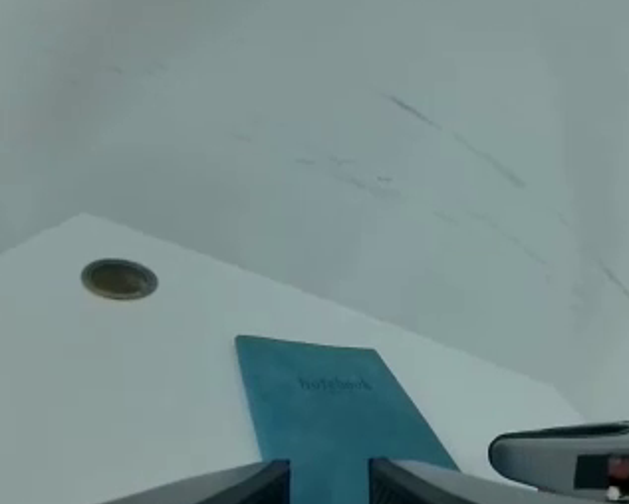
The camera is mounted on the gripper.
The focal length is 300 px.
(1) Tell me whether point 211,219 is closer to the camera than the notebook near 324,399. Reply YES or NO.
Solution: NO.
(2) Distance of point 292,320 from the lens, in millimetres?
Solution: 312
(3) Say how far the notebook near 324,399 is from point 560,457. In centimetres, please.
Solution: 16.7
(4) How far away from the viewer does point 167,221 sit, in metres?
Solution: 0.554
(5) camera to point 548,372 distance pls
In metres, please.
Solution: 0.733
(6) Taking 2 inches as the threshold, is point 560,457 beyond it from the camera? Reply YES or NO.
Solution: YES.
